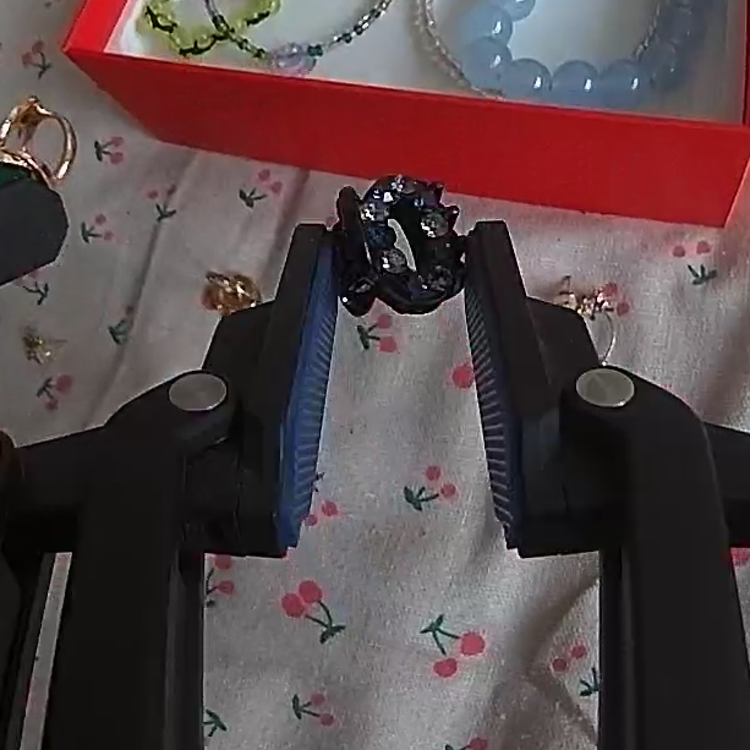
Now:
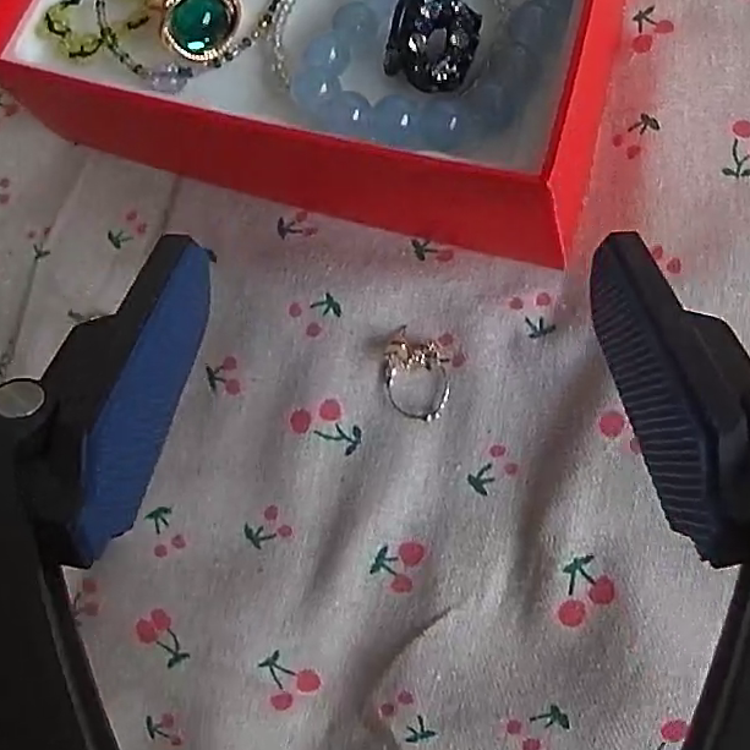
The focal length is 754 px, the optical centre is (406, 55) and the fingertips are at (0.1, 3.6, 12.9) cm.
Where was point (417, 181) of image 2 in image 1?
[606, 138]
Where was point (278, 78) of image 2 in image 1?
[436, 53]
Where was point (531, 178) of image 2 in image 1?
[728, 126]
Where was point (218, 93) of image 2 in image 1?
[365, 69]
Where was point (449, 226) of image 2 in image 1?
[633, 179]
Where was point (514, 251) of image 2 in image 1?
[696, 198]
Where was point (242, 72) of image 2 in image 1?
[389, 49]
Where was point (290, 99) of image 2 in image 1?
[454, 71]
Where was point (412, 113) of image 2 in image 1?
[595, 76]
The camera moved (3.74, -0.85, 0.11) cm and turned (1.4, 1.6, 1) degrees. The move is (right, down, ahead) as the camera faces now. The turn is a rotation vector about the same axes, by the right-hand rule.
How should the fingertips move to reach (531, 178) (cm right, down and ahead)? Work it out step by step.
Match in image 1: (728, 126)
Lens distortion: too large to triangulate
Estimated depth ≈ 13.7 cm
Right of the camera = (x − centre x) × depth / focal length = (531 − 406) × 13.7 / 754 = 2.3 cm
Down from the camera = (y − centre y) × depth / focal length = (178 − 55) × 13.7 / 754 = 2.2 cm
Offset = (right, down, depth) − fingertips = (2.3, 2.2, 13.7) − (0.1, 3.6, 12.9) = (2.2, -1.4, 0.8) cm
If I closed now, would that point be between the fingertips? maybe
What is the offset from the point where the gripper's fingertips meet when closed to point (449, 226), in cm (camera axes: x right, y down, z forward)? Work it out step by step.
Match in image 1: (633, 179)
Lens distortion: small
Corrected for the turn = (633, 179) rotated by (-1.4, -1.6, -1) degrees = (613, 193)
Disparity in x = 613 − 449 = 164 px
Pixels from centre = 613 − 406 = 207 px
Depth = (focal length × move right − pixels from centre × move ahead) / disparity = (754 × 3.74 − 207 × 0.11) / 164 = (2819.96 − 22.77) / 164 = 2797.19 / 164 = 17.1 cm
Right of the camera = (x − centre x) × depth / focal length = (449 − 406) × 17.1 / 754 = 1.0 cm
Down from the camera = (y − centre y) × depth / focal length = (226 − 55) × 17.1 / 754 = 3.9 cm
Offset = (right, down, depth) − fingertips = (1.0, 3.9, 17.1) − (0.1, 3.6, 12.9) = (0.9, 0.3, 4.2) cm
If I closed now, would that point be between the fingertips? no
